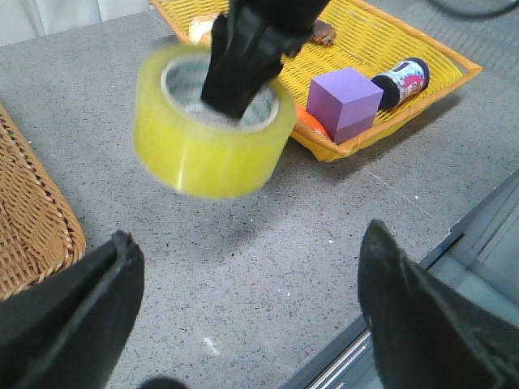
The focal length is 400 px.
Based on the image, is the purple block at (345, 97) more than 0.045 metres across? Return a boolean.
true
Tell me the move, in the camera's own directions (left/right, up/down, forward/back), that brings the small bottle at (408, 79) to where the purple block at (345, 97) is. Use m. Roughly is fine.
0.10 metres left; 0.04 metres down; 0.07 metres back
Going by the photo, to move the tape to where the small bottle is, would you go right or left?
right
